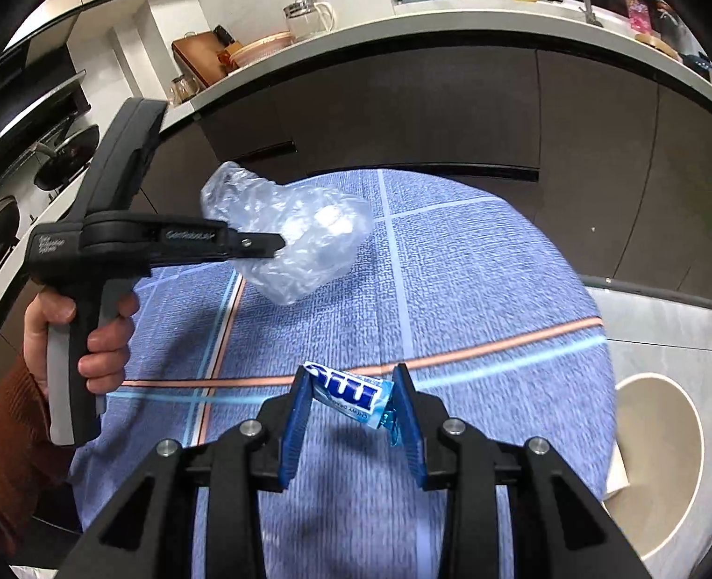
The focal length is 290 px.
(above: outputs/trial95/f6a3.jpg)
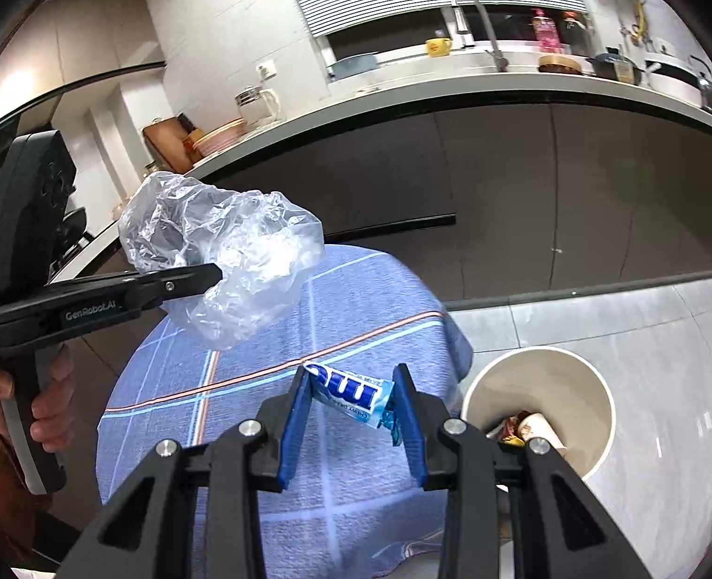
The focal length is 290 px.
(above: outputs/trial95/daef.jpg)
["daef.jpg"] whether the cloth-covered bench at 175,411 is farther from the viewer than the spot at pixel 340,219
nope
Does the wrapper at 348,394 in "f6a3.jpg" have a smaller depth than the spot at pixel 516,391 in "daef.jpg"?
yep
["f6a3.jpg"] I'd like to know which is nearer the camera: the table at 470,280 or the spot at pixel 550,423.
the spot at pixel 550,423
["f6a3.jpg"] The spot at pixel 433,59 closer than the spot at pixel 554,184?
yep
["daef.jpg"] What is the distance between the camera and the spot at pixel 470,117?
roughly 24.1 in
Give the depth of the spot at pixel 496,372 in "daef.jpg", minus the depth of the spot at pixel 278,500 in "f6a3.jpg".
8.1 in
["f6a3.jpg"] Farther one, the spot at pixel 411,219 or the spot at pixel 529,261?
the spot at pixel 411,219
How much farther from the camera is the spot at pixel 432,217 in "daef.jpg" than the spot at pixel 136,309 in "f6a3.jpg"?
27.2 in
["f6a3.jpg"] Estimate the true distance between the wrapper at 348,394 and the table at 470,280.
roughly 5.0 in
